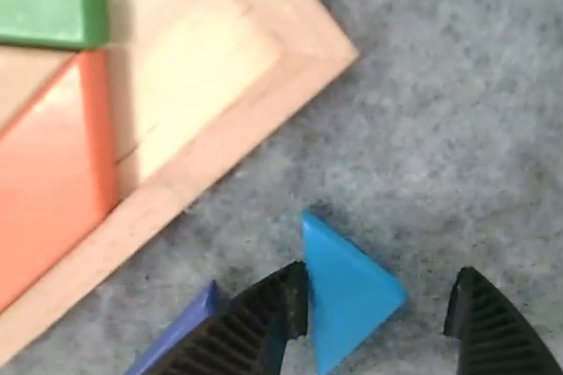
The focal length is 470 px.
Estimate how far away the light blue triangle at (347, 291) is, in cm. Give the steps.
Real size ≈ 2.3 cm
Endpoints: (311, 294), (402, 287)
Size in the image = √((402 − 311)² + (294 − 287)²) = 91 px
Depth = focal length × real size / size in the image = 470 × 2.3 / 91 = 11.9 cm
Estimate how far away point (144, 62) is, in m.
0.099
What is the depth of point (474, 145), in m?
0.114
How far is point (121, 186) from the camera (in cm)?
10.8
